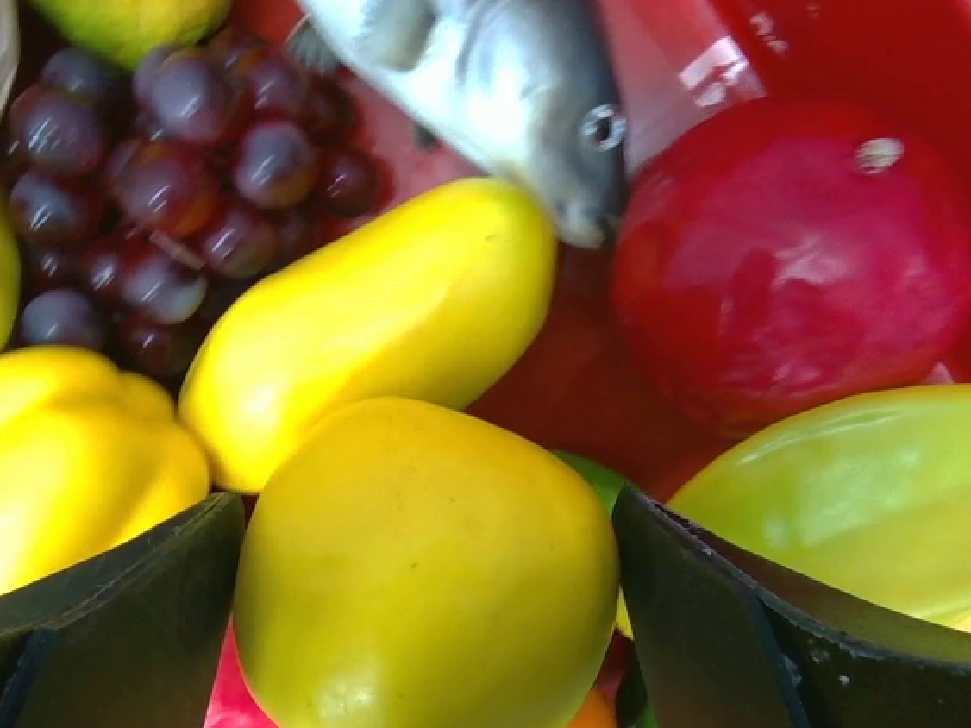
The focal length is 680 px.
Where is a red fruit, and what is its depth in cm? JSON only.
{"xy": [792, 263], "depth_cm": 12.7}
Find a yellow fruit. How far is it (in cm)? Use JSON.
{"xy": [428, 582], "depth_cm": 10.7}
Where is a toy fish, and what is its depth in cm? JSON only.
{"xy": [506, 78], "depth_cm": 15.5}
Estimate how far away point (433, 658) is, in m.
0.105
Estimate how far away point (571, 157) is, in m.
0.160
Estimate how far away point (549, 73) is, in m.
0.154
